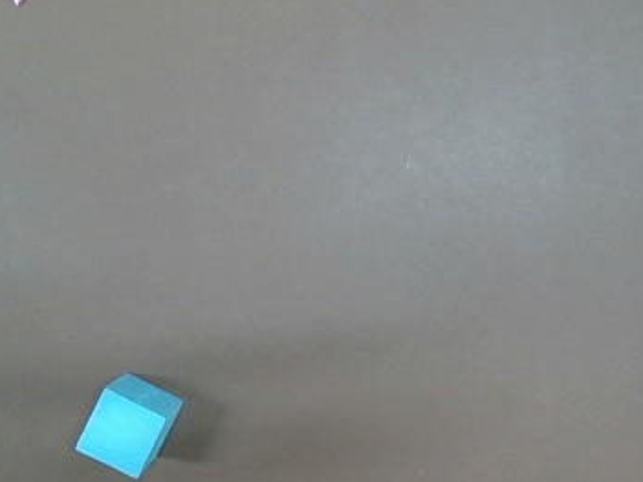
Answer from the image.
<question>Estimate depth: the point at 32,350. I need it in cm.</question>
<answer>66.4 centimetres</answer>
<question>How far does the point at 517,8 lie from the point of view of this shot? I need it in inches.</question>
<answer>24.7 inches</answer>
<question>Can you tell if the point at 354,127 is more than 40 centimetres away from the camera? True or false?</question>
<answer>true</answer>
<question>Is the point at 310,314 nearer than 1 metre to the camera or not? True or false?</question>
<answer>true</answer>
